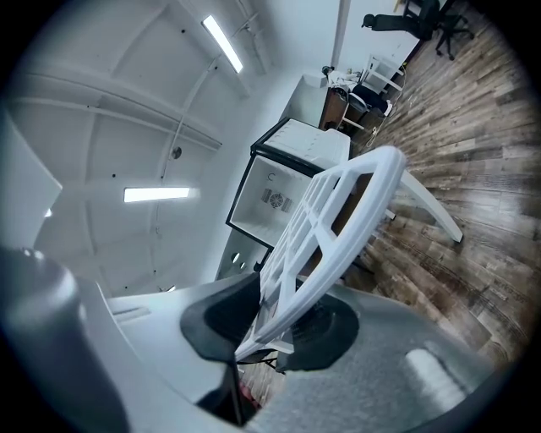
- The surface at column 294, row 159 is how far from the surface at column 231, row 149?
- Approx. 295 cm.
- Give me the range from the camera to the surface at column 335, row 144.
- Approx. 60 cm.
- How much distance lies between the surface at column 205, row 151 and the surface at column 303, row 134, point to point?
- Approx. 270 cm.
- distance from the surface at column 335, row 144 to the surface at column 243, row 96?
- Approx. 335 cm.
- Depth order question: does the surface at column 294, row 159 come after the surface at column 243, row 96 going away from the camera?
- No.
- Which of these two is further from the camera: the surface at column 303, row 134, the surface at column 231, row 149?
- The surface at column 231, row 149.
